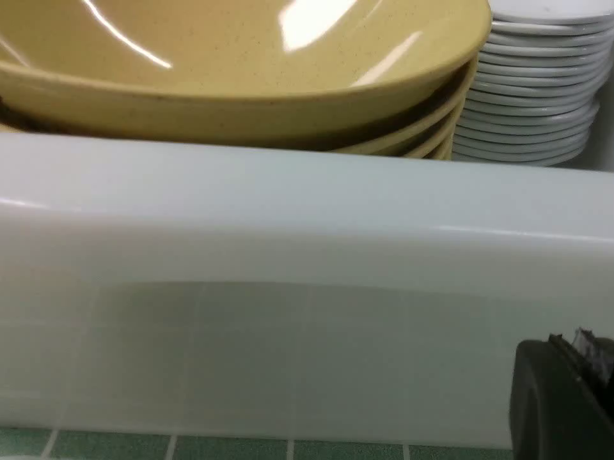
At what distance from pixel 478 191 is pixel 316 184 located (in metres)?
0.038

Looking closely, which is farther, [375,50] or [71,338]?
[375,50]

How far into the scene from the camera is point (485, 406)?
201 mm

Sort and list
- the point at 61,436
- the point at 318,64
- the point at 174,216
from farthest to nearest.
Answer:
the point at 318,64, the point at 61,436, the point at 174,216

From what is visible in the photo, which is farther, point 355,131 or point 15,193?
point 355,131

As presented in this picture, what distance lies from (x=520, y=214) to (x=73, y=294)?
11.4 centimetres

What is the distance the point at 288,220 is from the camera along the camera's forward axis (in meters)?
0.124

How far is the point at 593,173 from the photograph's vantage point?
0.142m

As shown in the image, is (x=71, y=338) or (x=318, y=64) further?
(x=318, y=64)

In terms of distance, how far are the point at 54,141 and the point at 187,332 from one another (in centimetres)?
6.4

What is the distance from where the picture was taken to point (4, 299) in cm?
15.8

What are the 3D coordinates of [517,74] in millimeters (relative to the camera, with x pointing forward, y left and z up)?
(323, -120, 89)

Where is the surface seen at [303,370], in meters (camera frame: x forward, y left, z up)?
(0.185, 0.001, -0.045)

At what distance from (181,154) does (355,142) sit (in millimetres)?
59

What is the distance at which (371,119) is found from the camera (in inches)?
6.81

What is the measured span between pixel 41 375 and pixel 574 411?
0.559ft

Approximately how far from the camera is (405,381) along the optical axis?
187 mm

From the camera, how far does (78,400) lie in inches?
8.44

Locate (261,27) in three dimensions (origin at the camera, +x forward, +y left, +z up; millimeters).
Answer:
(304, 23, 105)

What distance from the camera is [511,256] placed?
124 mm

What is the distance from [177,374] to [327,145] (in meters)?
0.090

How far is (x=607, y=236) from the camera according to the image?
0.413 ft

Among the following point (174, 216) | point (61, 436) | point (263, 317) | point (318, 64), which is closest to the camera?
point (174, 216)
